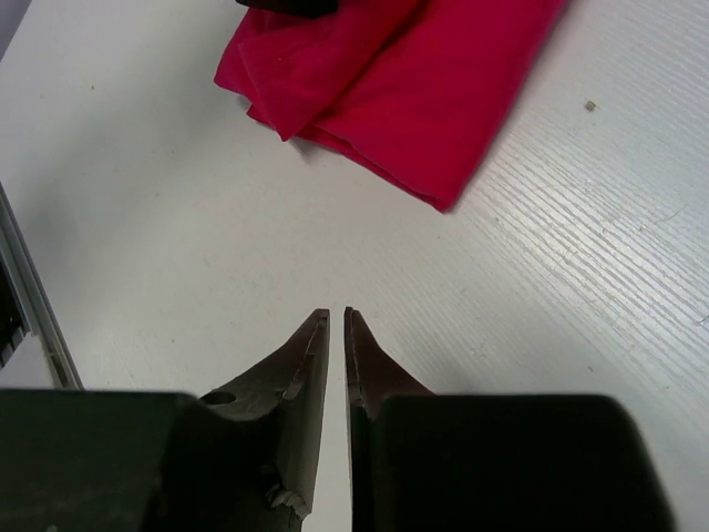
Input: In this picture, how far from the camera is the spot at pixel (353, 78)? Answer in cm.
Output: It's 29.4 centimeters away.
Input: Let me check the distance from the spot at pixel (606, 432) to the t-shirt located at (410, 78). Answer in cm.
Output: It's about 27.1 centimeters.
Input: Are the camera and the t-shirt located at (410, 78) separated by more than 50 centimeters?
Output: no
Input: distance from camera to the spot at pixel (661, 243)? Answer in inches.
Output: It's roughly 8.8 inches from the lens.
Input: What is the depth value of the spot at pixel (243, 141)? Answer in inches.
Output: Estimated at 14.9 inches.
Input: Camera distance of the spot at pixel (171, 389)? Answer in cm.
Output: About 38.8 centimeters from the camera.
